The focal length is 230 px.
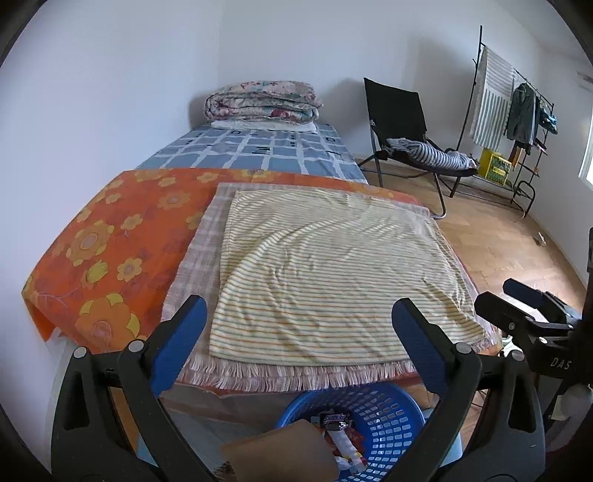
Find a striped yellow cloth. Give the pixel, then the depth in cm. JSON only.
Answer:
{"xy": [334, 274], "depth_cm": 41.7}

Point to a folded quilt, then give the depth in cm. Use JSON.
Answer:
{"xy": [263, 102], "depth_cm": 123.9}

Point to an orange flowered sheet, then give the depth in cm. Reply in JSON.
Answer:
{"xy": [115, 241], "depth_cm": 42.1}

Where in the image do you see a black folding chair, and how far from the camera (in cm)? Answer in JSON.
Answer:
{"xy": [404, 126], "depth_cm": 148.2}

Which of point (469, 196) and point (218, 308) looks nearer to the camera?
point (218, 308)

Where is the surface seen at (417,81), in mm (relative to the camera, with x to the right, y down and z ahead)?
(1058, -1348, 1473)

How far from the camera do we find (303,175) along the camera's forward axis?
29.82 inches

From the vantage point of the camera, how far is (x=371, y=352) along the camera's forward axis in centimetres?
30.1

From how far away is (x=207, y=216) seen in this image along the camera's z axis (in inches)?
20.03

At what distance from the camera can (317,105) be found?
1.260 metres

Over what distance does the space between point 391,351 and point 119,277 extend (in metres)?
0.514

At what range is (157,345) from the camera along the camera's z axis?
66 mm

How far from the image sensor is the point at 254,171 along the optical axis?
74.8 centimetres

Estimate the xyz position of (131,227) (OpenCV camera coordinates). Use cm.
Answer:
(-41.8, -1.6, 46.4)

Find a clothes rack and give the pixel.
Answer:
(519, 122)

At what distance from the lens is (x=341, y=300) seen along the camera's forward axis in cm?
37.2

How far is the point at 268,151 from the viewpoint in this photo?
1.000 m

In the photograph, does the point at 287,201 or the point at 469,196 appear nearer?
the point at 287,201

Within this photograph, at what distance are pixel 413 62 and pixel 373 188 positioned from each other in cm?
162.5

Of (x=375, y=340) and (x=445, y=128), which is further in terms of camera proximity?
(x=445, y=128)

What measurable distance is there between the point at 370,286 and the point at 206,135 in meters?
1.212

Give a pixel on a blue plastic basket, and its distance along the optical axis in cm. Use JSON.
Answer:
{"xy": [386, 419], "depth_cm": 32.2}

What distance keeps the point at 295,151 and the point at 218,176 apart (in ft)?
1.514
